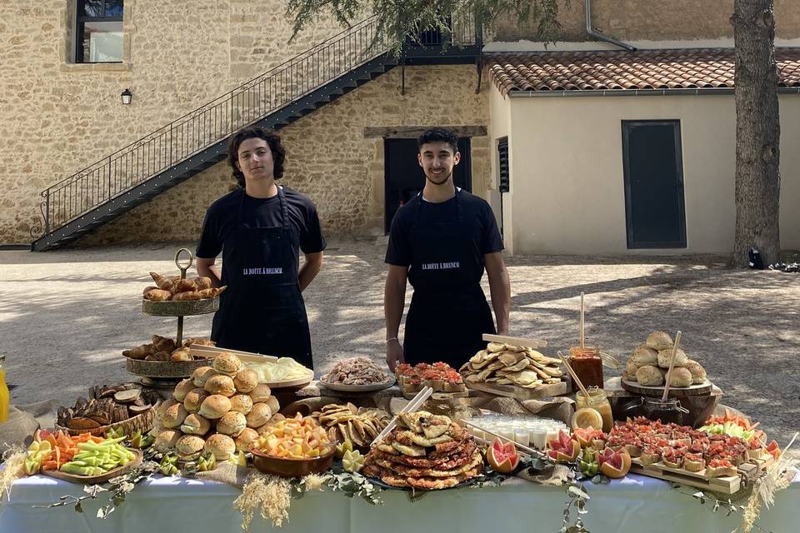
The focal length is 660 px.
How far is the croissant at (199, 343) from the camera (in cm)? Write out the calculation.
Opposite edges: (184, 343), (214, 343)
Real span: about 11.7 cm
Span in pixels = 214 - 184 = 30 px
Distance = focal length * real span / span in pixels = 660 * 11.7 / 30 = 257.4 cm
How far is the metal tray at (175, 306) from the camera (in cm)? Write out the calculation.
Opposite edges: (142, 308), (218, 306)
Real span: about 29.4 cm
Span in pixels = sqrt((218 - 142)^2 + (308 - 306)^2) = 76 px
Distance = focal length * real span / span in pixels = 660 * 29.4 / 76 = 255.3 cm
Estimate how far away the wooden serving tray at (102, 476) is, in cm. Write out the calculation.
Opposite edges: (44, 475), (141, 453)
Real span: about 29.3 cm
Span in pixels = sqrt((141 - 44)^2 + (475 - 453)^2) = 99 px
Distance = focal length * real span / span in pixels = 660 * 29.3 / 99 = 195.3 cm
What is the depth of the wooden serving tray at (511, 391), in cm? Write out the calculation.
Opposite edges: (469, 389), (569, 389)
Real span: about 36.4 cm
Span in pixels = 569 - 469 = 100 px
Distance = focal length * real span / span in pixels = 660 * 36.4 / 100 = 240.2 cm
